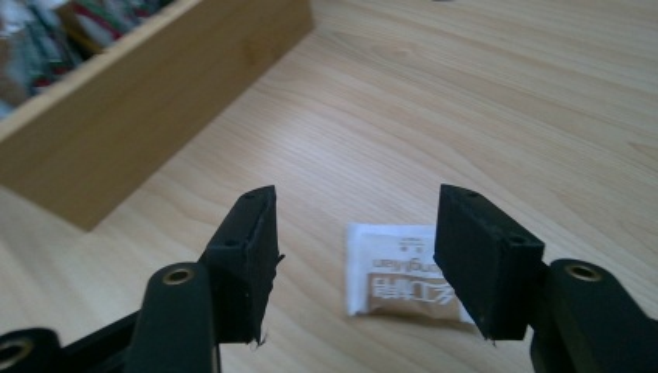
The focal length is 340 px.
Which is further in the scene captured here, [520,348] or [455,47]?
[455,47]

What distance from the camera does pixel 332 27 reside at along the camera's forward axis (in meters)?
0.28

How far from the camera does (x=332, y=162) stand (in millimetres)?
215

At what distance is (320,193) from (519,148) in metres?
0.12

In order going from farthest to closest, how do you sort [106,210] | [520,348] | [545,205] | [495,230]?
[106,210]
[545,205]
[520,348]
[495,230]

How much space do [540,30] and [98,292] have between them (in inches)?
13.74

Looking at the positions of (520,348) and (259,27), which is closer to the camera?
(520,348)

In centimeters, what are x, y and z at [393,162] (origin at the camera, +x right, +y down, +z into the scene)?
(4.1, -1.6, 21.0)

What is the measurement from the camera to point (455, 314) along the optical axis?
0.516ft

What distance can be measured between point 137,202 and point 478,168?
215 millimetres

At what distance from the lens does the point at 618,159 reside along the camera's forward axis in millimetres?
194

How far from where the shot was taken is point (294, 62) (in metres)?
0.27

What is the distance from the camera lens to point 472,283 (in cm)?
8.1

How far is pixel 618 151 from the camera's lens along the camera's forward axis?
19.7 centimetres

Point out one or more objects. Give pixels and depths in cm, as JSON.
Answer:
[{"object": "white paper tea sachet", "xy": [404, 280], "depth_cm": 16.8}]

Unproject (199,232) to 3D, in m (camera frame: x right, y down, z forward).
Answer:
(-0.076, 0.027, 0.201)

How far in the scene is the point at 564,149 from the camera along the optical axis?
7.91 inches

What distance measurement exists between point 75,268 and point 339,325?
6.28 inches
